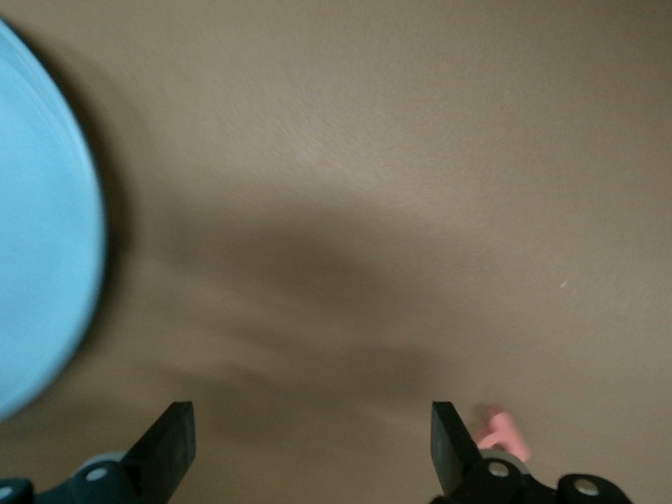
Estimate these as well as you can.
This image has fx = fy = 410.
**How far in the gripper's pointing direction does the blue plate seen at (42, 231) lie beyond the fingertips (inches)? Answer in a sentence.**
The forward distance from the fingertips along the gripper's pointing direction to the blue plate seen at (42, 231) is 0.9in.

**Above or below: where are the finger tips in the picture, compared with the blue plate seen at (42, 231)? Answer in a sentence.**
The finger tips appear below the blue plate seen at (42, 231) in the picture.

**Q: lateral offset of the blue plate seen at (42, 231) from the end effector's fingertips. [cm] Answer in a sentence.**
Laterally, the blue plate seen at (42, 231) lies away from the gripper tips by 12.3cm left.

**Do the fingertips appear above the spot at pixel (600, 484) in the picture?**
Yes.

